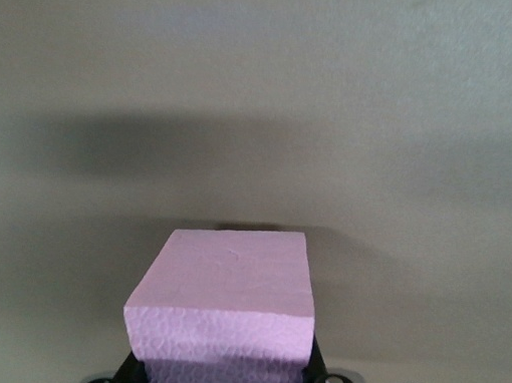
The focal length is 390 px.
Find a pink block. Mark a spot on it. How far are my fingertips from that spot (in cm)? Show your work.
Where the fingertips would meet: at (228, 345), depth ≈ 16.4 cm
Pink block: at (219, 313), depth ≈ 11.4 cm
Ahead = object depth − fingertip depth = 11.4 − 16.4 = -5.0 cm
Right of the fingertips ≈ 0.0 cm
Down from the fingertips ≈ -2.8 cm
Distance = √(ahead² + right² + down²) = √((-5.0)² + 0.0² + (-2.8)²) = 5.7 cm
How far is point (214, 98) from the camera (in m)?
0.186
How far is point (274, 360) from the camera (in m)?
0.118
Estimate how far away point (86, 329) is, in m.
0.238
